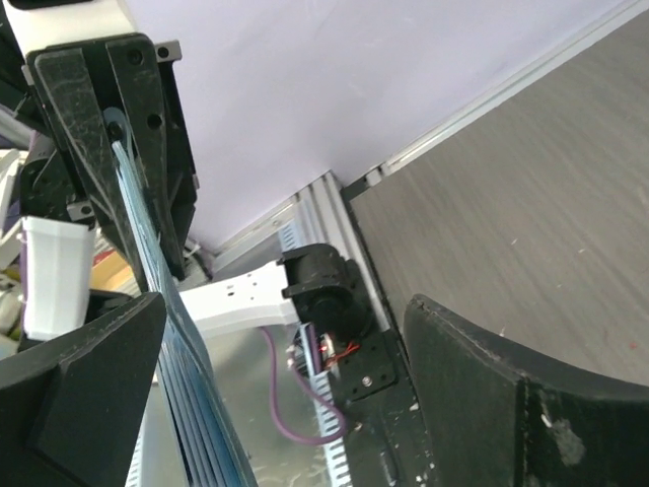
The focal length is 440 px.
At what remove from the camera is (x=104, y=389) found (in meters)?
0.098

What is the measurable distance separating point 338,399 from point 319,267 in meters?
0.175

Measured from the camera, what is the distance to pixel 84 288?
1.319 ft

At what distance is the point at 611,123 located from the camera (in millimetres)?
546

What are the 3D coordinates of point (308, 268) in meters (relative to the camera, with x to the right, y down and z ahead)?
(-0.019, 0.028, 0.494)

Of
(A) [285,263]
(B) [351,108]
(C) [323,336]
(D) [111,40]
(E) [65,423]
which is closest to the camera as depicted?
(E) [65,423]

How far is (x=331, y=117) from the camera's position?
724mm

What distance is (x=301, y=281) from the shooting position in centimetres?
48.7

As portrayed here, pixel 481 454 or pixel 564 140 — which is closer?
pixel 481 454

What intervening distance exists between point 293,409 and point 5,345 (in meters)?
3.347

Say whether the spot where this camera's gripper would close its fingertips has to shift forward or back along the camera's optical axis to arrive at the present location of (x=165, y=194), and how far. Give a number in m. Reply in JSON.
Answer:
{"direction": "forward", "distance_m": 0.063}

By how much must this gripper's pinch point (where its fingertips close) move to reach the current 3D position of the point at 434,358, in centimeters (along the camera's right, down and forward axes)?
(4.5, 1.1, -2.8)

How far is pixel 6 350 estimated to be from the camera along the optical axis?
2959 millimetres

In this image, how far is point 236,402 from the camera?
2.085ft

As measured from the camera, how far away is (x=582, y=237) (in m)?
0.494

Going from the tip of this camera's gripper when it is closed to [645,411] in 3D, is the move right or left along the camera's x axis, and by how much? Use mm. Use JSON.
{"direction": "right", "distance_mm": 51}

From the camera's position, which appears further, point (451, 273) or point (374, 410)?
point (451, 273)

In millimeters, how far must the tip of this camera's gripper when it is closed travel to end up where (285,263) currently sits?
356

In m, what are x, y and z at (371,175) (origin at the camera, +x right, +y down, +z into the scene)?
(0.079, -0.117, 0.761)

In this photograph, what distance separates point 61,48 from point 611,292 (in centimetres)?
49.9

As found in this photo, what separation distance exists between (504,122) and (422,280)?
0.853ft

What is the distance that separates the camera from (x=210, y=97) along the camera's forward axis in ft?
2.141

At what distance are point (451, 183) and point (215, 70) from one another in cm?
37.4

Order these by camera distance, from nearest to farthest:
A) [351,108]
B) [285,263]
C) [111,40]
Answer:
[111,40], [285,263], [351,108]

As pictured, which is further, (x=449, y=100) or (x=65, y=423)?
(x=449, y=100)

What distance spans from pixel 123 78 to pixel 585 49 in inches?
25.19

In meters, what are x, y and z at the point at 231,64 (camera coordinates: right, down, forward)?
(-0.134, -0.258, 0.625)
